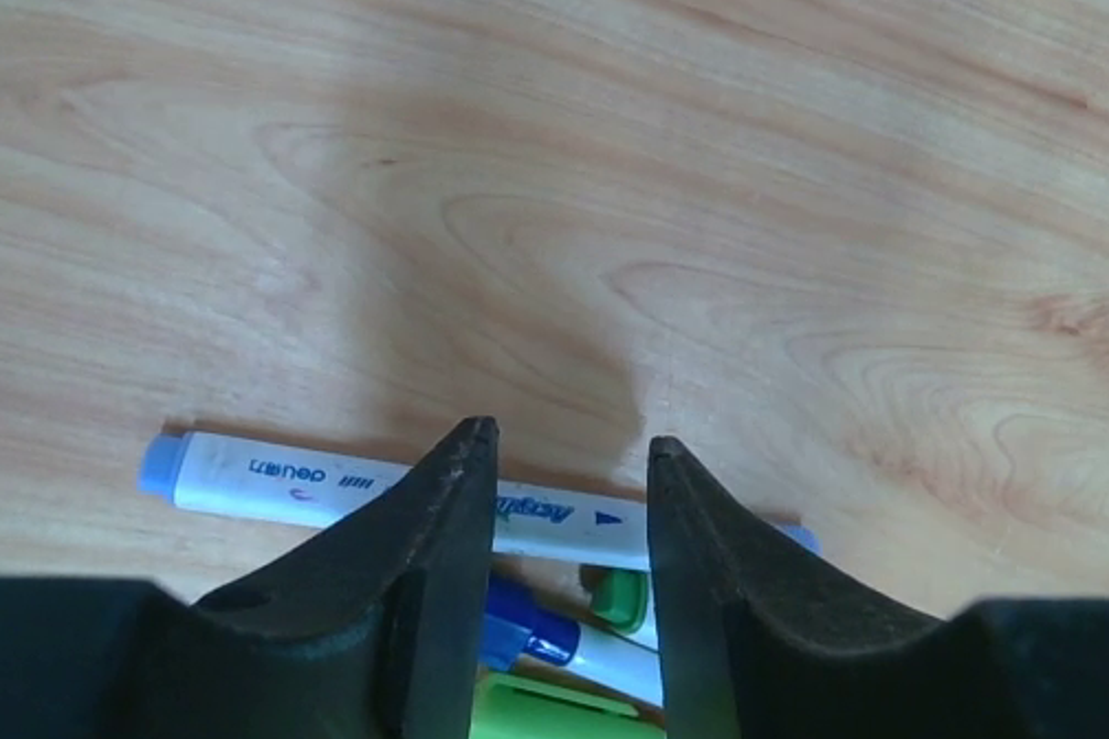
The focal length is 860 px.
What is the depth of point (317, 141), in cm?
13.9
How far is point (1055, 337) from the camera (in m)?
0.169
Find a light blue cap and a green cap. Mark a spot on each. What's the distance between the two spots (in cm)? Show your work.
Light blue cap: pixel (166, 454), depth ≈ 14.5 cm
Green cap: pixel (531, 722), depth ≈ 16.4 cm
Gap in the image plane ≈ 8.1 cm
Depth gap = 16.4 - 14.5 = 1.9 cm
Total distance = sqrt(gap in the image plane^2 + depth gap^2) = sqrt(8.1^2 + 1.9^2) = 8.3 cm
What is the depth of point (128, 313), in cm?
14.1
